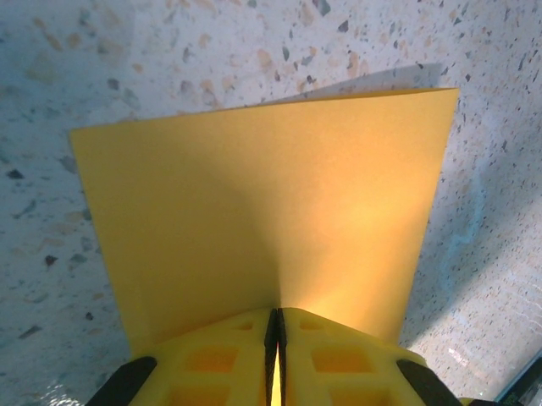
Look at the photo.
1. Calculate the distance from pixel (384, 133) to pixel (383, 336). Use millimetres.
About 88mm.
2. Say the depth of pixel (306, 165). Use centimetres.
7.8cm from the camera.
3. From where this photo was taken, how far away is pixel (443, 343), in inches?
Pixel (443, 343) sits about 7.2in away.
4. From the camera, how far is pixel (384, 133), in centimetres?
It's 8.9cm away.
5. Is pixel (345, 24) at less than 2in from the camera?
No
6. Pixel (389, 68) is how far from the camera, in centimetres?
It's roughly 8.4cm from the lens.
